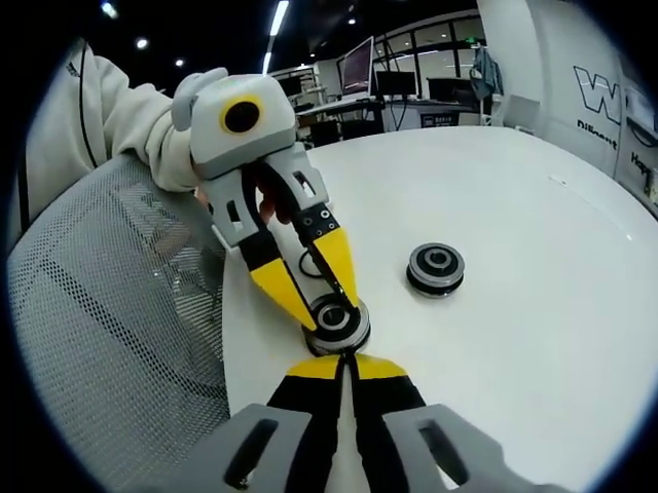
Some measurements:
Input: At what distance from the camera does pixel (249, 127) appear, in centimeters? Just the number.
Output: 11.6
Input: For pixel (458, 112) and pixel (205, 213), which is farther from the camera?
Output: pixel (458, 112)
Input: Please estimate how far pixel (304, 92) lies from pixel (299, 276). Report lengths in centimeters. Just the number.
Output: 410.7
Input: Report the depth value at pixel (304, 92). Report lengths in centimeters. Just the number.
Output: 307.7
